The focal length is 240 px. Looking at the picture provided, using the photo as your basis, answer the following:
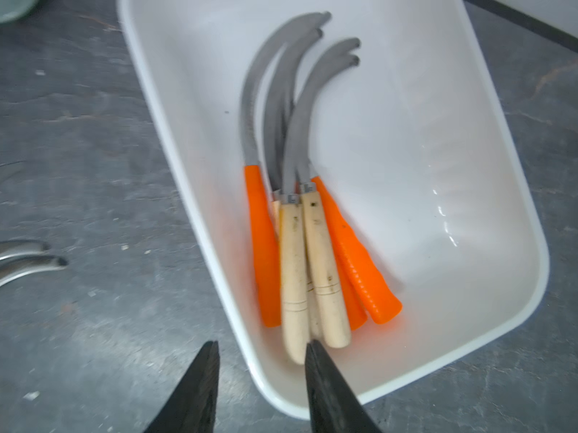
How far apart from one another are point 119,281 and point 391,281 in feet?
0.902

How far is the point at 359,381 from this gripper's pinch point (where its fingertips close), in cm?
13.7

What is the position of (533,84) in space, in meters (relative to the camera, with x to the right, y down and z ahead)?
(0.270, -0.137, 0.303)

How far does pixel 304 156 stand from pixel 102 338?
257 mm

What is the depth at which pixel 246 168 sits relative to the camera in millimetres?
234

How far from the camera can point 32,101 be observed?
0.682ft

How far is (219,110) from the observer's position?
0.771ft

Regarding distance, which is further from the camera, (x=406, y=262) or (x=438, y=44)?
(x=406, y=262)

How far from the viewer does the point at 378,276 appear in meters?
0.242

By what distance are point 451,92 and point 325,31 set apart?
132mm

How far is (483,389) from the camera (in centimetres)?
28.9

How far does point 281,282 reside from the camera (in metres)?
0.205

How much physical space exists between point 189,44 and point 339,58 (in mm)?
149

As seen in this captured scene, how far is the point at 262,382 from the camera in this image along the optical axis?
0.172m

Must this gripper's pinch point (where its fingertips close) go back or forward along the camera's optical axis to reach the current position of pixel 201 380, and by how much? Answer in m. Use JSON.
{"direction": "back", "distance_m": 0.025}

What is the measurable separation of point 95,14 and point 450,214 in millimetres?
403

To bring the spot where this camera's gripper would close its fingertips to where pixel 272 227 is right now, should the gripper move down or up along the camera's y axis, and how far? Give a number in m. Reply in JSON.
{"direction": "up", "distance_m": 0.041}

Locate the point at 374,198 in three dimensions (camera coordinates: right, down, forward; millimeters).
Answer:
(86, -17, 264)

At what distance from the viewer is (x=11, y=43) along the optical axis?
8.05 inches

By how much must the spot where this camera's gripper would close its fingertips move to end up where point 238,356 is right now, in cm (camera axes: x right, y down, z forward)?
(-4.2, 8.2, 14.7)

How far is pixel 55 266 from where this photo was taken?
0.210m

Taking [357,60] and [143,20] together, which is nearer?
[143,20]

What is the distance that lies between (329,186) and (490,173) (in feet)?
0.432

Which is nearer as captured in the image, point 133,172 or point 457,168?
point 133,172

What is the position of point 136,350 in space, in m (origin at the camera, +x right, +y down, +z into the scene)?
(-0.151, 0.124, 0.224)
